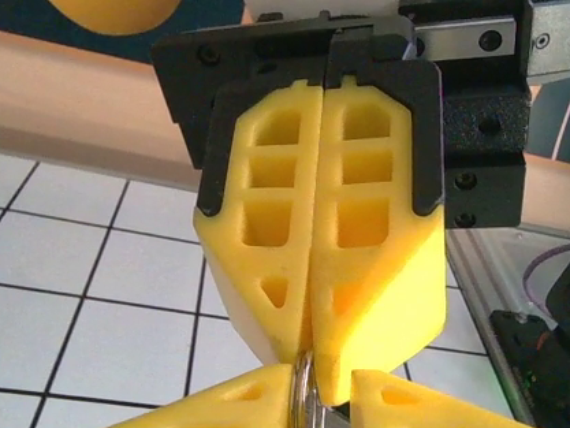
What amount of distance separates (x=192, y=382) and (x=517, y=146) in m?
0.359

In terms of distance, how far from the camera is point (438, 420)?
0.072m

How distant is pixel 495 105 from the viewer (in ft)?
0.474

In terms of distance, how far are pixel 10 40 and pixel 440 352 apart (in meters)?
0.588

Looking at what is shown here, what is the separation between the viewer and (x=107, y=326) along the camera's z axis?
46.7 cm

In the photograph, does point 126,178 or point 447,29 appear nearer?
point 447,29

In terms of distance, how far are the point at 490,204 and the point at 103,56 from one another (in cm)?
58.8

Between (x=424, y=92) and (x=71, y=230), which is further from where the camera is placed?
(x=71, y=230)

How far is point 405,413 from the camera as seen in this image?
0.242 ft

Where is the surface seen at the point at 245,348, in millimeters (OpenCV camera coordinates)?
(-34, 118, 483)

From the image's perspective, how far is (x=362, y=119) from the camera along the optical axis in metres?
0.120

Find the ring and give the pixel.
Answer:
(308, 413)

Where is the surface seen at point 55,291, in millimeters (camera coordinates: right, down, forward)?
(-199, 67, 482)

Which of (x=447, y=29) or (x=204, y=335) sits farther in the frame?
(x=204, y=335)

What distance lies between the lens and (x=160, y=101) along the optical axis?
0.679 metres

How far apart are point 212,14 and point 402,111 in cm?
55.8

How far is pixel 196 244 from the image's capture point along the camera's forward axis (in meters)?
0.581

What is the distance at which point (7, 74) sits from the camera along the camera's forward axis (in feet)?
2.136
